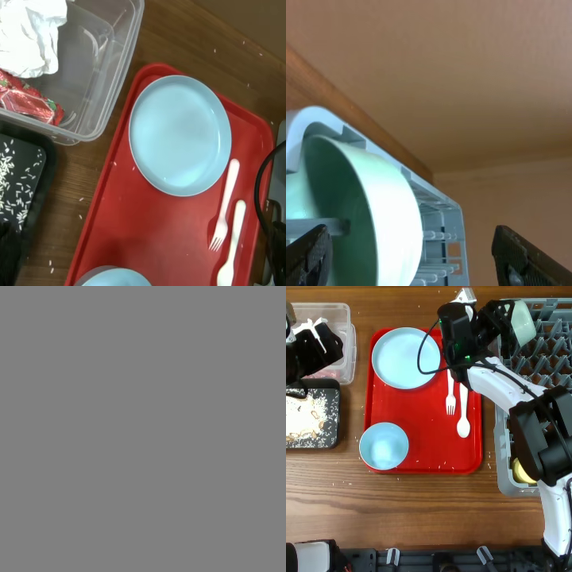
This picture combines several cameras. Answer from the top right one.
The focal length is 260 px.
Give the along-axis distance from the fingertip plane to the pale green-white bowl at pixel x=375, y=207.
0.8 in

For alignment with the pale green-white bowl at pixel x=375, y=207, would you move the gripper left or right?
left

